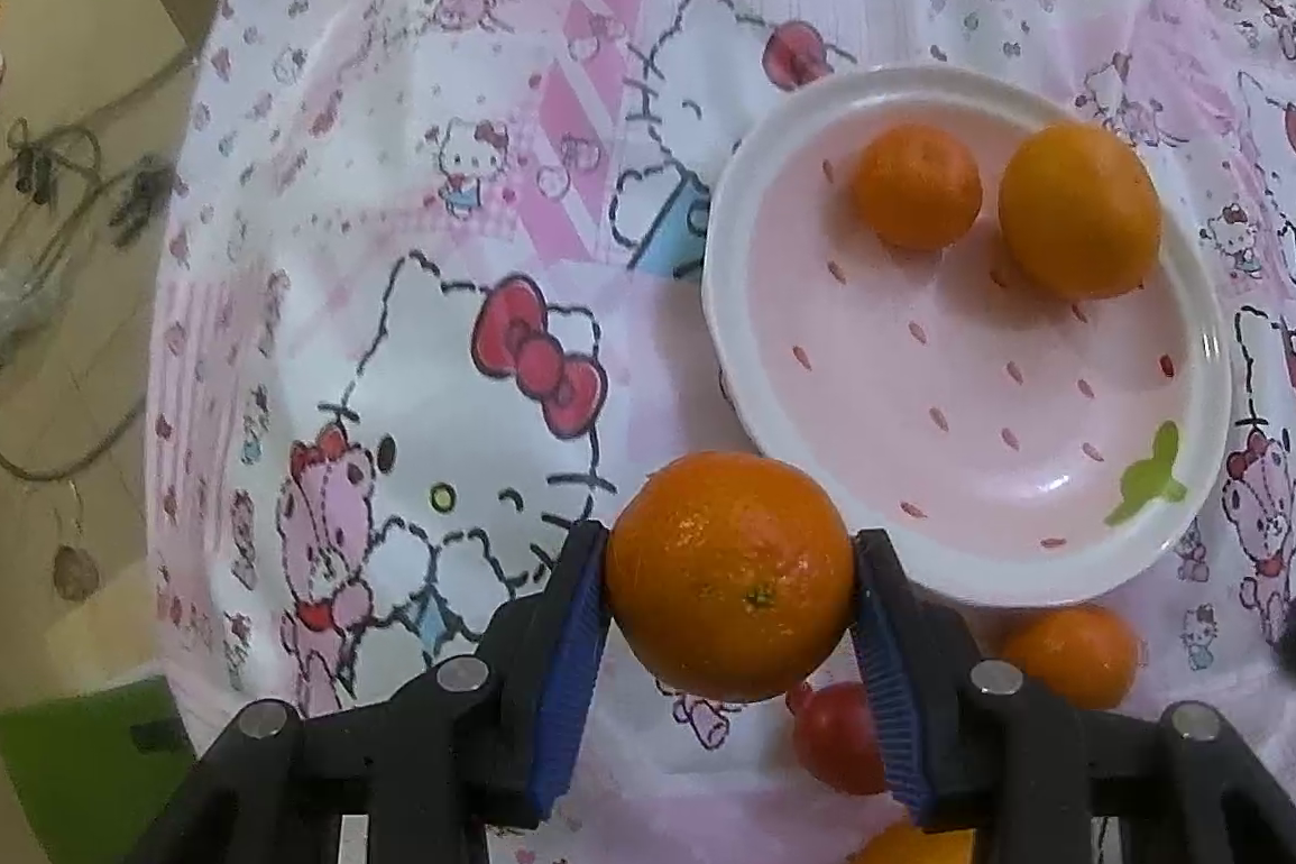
Ignore everything else; how wide is the tangerine @ (732, 553)?

The span of the tangerine @ (732, 553) from edge to edge is 3.9 cm.

From where this photo was taken, how far away is the pink plate @ (1031, 447)?

Along the camera's viewing axis, the pink plate @ (1031, 447) is 22.0 cm out.

